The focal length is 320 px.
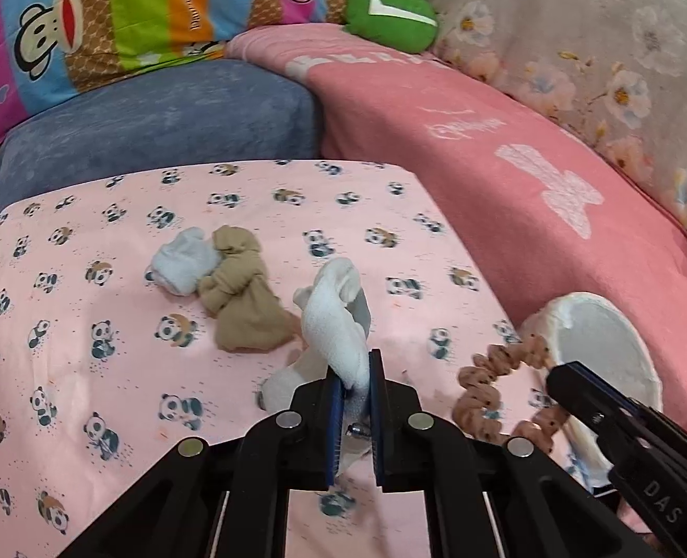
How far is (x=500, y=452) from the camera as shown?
0.065 metres

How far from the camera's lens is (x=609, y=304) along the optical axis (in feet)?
1.138

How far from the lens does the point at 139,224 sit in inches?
11.61

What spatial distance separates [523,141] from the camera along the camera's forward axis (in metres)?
0.569

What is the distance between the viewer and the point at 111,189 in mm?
321

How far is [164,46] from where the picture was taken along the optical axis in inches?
22.59

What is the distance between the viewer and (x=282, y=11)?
2.371 feet

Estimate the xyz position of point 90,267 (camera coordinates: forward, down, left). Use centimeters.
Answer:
(25.2, -1.1, 25.7)

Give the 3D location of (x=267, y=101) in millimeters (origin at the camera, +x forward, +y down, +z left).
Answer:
(580, -366, 162)

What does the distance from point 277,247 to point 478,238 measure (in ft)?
1.096

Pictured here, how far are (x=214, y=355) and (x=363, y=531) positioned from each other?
172 millimetres

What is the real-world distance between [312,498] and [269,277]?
190mm

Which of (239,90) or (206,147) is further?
(239,90)

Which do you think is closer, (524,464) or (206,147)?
(524,464)

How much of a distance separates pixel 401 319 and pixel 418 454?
22.1 cm

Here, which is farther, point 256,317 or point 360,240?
point 360,240

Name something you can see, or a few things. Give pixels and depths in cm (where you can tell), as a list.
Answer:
- panda-print worktop (91, 353): 20.3 cm
- white sock (336, 321)

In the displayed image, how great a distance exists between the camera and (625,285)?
13.61 inches
